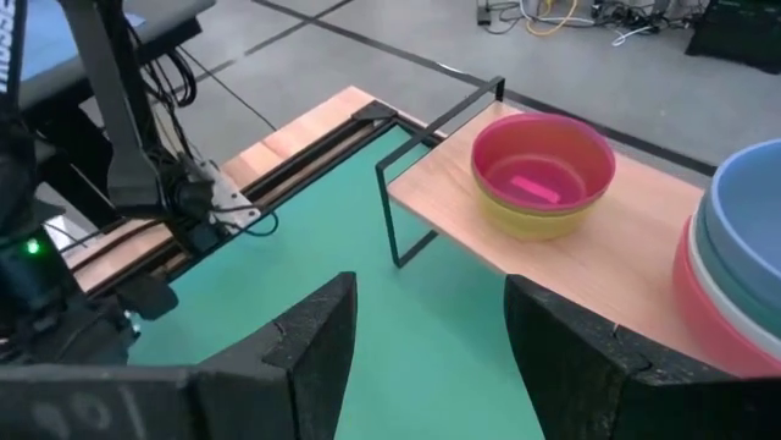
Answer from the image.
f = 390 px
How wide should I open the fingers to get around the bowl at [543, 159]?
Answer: 4.7 inches.
